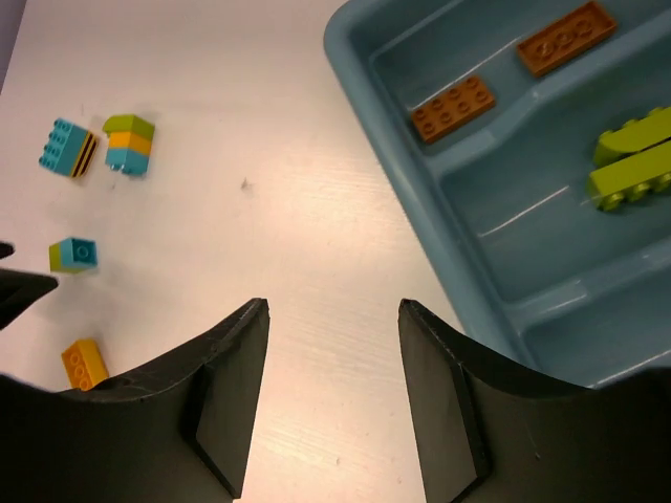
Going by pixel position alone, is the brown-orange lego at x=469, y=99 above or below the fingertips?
The brown-orange lego at x=469, y=99 appears above the fingertips in the image.
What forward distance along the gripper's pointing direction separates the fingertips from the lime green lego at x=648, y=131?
Roughly 0.154m.
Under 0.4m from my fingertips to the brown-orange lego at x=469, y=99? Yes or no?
yes
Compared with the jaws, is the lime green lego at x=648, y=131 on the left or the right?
I'm going with right.
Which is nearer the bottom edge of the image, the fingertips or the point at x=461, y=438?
The point at x=461, y=438 is nearer the bottom of the image than the fingertips.
